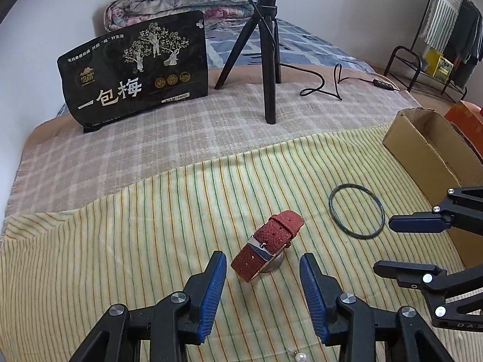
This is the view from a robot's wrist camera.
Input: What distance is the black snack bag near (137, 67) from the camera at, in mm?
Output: 219mm
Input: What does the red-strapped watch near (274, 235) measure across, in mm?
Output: 20mm
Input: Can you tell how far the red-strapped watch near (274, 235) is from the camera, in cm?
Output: 13.6cm
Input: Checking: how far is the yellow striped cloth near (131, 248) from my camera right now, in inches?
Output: 6.5in
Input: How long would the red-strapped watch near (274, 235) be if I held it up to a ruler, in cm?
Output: 6.2cm
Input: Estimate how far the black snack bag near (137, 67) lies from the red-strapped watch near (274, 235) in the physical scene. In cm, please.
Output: 29.8cm
